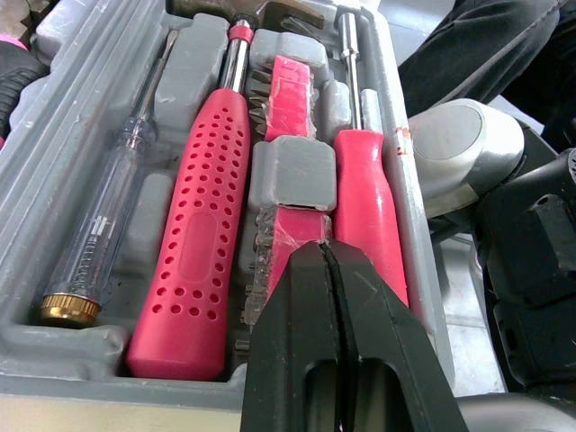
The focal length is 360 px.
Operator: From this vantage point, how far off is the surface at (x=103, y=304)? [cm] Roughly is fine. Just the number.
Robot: 9
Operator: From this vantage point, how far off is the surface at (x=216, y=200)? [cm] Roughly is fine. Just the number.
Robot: 10
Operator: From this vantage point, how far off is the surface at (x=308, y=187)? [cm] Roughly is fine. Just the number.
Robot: 11
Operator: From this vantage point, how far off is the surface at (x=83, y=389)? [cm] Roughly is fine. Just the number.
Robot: 7
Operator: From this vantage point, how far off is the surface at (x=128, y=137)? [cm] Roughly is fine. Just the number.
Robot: 11
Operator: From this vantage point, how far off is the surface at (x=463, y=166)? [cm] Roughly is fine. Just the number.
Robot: 23
